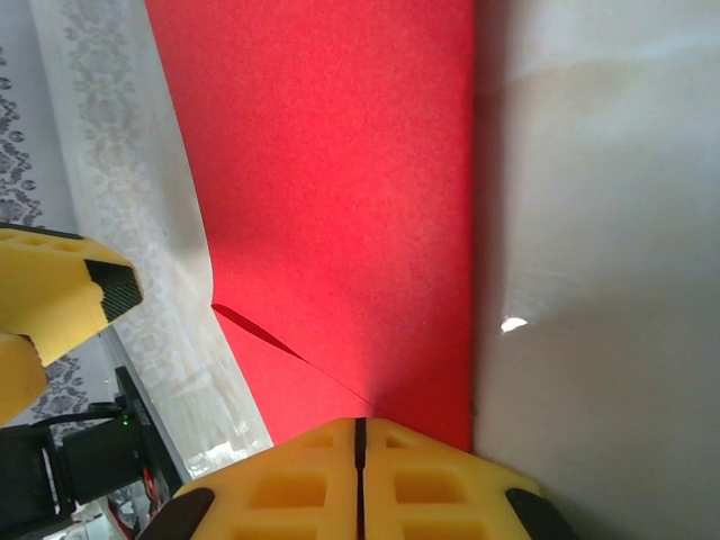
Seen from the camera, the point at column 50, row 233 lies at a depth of 6.6 in.
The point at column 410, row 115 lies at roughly 2.7 in from the camera.
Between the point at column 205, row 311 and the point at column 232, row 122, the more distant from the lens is the point at column 205, row 311.
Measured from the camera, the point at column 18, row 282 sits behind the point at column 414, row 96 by 3.2 in.
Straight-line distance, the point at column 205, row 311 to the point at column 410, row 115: 5.7 in.
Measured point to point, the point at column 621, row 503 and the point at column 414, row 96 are 2.5 in apart.
